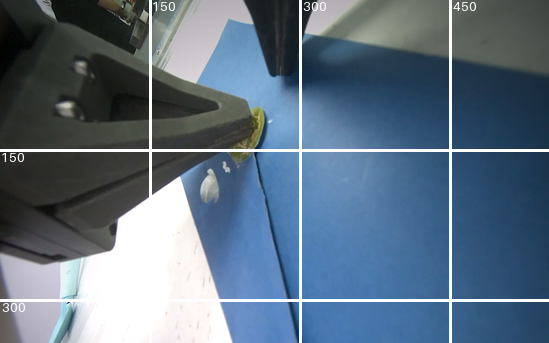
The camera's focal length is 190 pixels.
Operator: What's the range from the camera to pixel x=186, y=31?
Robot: 27.2 centimetres
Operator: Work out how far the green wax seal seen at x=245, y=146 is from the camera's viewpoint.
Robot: 10.1 centimetres
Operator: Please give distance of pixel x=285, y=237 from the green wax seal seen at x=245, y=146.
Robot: 5.0 centimetres
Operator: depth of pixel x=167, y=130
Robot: 7.3 centimetres
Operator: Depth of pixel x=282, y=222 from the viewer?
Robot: 7.5 centimetres
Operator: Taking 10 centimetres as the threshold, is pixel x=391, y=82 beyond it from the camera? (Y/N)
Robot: N
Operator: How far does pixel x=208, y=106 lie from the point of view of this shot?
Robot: 9.4 centimetres
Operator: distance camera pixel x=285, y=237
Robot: 7.2 centimetres
